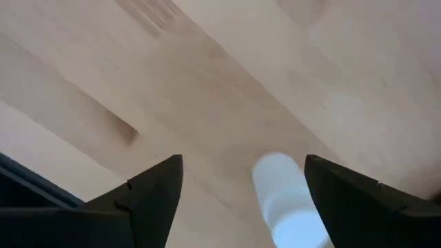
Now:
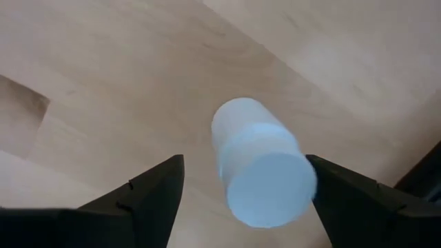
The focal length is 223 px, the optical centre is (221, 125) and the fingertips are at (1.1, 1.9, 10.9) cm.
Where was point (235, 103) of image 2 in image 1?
[272, 160]
